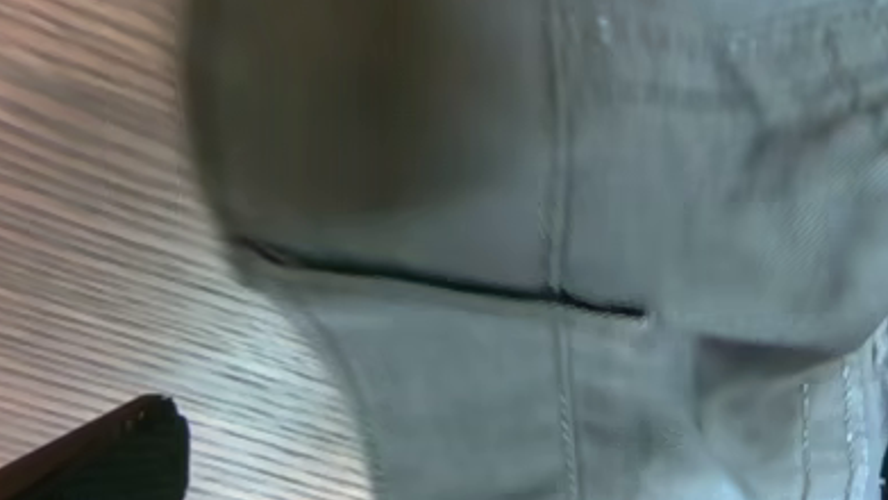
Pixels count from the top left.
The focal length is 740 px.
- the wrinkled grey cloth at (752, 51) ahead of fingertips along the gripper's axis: 7.6 cm
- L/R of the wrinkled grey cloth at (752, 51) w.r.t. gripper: right
